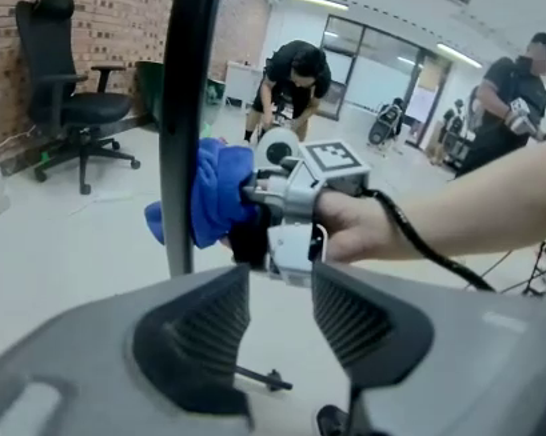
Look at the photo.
Q1. Estimate the camera's range to pixel 381,74. A rough figure will do.
A1. 3.50 meters

Q2. Is distance camera to pixel 126,251 smaller than 0.4 meters?
A2. No

Q3. Guess how far pixel 289,292 is from the lens. A rough figure will do.
A3. 0.79 meters

Q4. What is the direct line distance between pixel 447,79 and pixel 148,239? A rough figure will do.
A4. 6.09 meters

Q5. how far away is pixel 175,214 from the camera in this shot
A rough figure will do.
A5. 0.19 meters

